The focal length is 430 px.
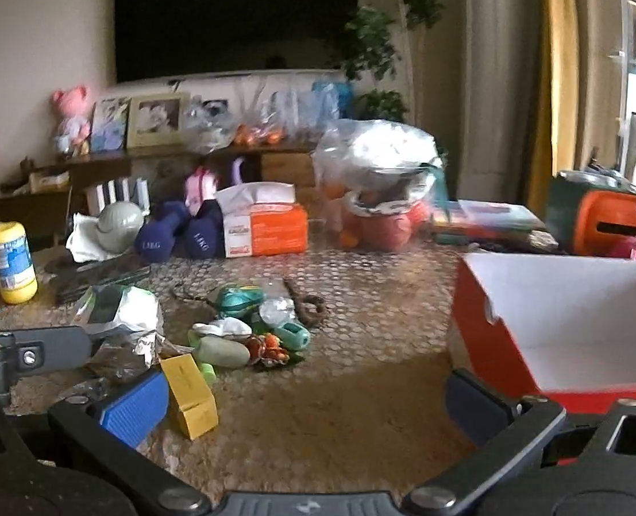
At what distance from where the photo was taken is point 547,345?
1.378 ft

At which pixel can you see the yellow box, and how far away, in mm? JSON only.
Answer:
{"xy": [188, 395], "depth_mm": 318}

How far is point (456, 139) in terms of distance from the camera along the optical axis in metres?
1.906

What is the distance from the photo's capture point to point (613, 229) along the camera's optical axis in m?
0.583

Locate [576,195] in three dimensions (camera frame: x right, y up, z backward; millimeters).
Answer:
(415, 103, -596)

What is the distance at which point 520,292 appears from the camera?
0.402 m

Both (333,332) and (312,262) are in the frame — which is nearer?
(333,332)

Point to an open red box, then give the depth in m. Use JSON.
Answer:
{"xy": [610, 346], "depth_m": 0.412}

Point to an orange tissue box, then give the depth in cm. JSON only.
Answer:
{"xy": [265, 225], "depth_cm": 64.8}

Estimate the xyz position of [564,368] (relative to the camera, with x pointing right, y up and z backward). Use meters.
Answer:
(0.257, -0.113, -0.384)

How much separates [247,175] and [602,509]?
189.7 centimetres

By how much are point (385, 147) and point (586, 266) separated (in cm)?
34.2

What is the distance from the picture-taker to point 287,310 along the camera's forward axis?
1.518ft

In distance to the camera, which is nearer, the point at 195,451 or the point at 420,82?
the point at 195,451

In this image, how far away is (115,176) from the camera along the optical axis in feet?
6.217

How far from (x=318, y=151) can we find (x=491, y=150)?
134.5 centimetres

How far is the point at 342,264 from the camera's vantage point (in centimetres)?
64.5

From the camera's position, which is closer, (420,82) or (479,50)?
(479,50)

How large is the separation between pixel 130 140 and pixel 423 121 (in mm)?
1446

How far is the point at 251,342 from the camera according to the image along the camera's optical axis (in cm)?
42.0
